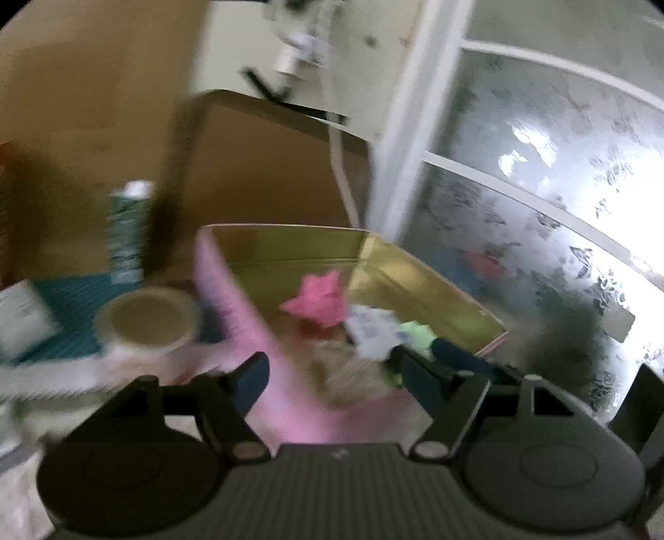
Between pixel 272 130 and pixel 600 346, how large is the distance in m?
0.604

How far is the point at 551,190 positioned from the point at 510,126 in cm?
13.3

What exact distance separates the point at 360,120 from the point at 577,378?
0.603 meters

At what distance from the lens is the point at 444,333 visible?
1.357 feet

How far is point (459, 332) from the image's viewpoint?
41.1 centimetres

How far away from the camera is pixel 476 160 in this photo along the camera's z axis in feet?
1.589

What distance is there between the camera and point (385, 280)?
50.9 centimetres

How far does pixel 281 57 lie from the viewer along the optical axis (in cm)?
35.5

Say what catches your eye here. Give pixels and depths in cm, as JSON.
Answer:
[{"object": "tin", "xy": [431, 282], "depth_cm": 44.1}, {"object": "white packet", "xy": [371, 328], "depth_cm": 33.5}]

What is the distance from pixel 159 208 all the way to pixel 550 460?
18.21 inches

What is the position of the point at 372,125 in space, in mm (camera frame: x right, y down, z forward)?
(65, -314, 551)

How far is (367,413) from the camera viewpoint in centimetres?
18.6

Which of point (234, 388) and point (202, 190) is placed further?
point (202, 190)

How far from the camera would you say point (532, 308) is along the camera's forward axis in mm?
442

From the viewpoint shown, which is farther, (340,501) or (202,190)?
(202,190)

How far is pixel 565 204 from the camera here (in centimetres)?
37.6

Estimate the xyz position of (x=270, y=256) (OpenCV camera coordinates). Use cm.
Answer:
(-10.0, -4.0, 44.1)

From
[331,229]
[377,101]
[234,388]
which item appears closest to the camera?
[234,388]
